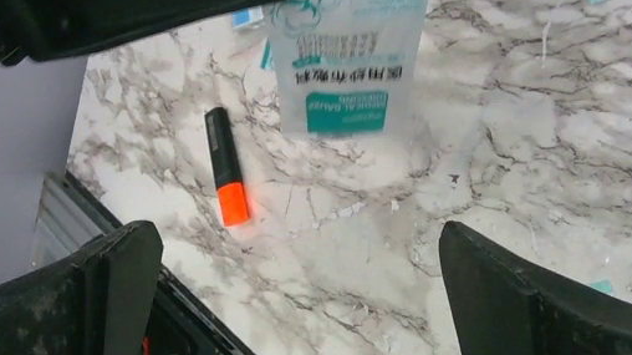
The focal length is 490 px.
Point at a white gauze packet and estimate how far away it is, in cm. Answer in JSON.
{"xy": [343, 36], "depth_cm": 17.7}
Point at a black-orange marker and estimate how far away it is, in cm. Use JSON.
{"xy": [228, 176], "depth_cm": 42.0}
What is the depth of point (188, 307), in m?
0.478
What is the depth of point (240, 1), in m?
0.158
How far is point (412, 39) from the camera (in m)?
0.180
